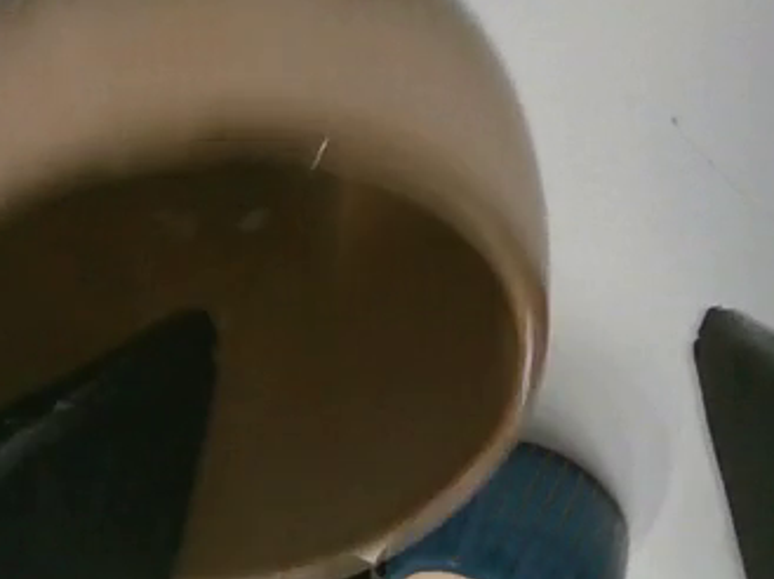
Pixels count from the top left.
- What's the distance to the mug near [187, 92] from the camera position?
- Roughly 4.0 inches.
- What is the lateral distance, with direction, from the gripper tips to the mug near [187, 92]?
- 1.1 inches left.
